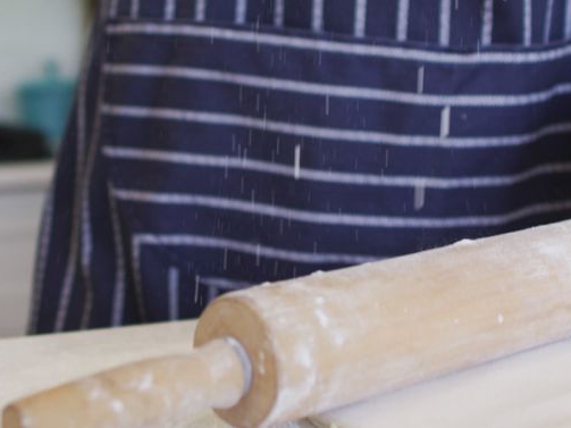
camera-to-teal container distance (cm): 261
